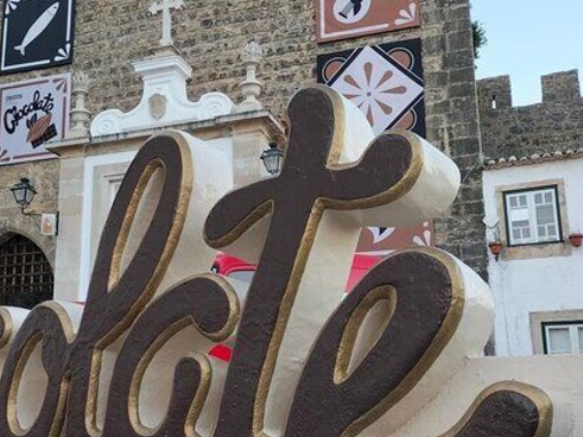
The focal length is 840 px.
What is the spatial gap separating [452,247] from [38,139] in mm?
7433

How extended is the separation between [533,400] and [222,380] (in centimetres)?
145

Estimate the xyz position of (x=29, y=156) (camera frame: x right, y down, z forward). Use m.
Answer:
(-4.72, -1.12, 14.79)

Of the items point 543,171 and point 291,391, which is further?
point 543,171

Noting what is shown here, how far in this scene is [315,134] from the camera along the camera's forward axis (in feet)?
12.1

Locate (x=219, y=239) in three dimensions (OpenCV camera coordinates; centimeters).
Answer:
(-34, 10, 390)

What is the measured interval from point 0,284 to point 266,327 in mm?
12535

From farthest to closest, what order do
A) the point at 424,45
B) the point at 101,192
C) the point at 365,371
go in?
the point at 424,45
the point at 101,192
the point at 365,371

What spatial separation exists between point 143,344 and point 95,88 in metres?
11.5

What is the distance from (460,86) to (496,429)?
10.7m

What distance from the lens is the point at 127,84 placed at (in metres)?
14.7

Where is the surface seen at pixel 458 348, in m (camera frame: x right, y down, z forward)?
(0.61, 0.48, 3.18)

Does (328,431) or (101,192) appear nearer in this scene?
(328,431)

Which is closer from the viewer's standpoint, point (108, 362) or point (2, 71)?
point (108, 362)

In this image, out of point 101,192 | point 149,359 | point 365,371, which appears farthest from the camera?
point 101,192

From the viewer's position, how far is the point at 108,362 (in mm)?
4172

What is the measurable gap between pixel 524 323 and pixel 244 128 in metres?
5.25

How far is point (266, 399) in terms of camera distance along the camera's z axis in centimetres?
359

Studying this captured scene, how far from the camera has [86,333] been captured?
13.8 feet

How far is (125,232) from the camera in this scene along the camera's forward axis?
4273 mm

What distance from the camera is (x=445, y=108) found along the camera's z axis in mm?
13040

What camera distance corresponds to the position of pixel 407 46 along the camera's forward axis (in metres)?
13.3

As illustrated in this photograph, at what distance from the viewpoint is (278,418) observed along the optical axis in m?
3.58
